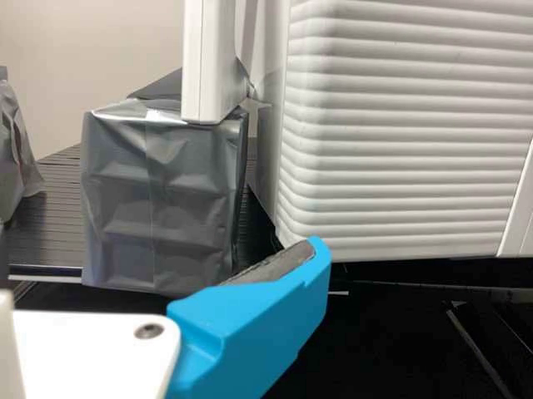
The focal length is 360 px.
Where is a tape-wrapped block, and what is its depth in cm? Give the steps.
Pixel: (162, 199)
Edge pixels: (152, 292), (168, 99)
Size in pixels = √((168 − 152)² + (292 − 99)²) = 194 px
True size ≈ 12.0 cm
Distance from the camera = focal length × true size ÷ size in pixels = 360 × 12.0 ÷ 194 = 22.3 cm
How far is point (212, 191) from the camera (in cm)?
20.5
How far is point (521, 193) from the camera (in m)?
0.192
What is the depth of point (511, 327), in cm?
31.6
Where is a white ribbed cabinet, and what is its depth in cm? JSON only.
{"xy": [408, 125], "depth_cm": 18.0}
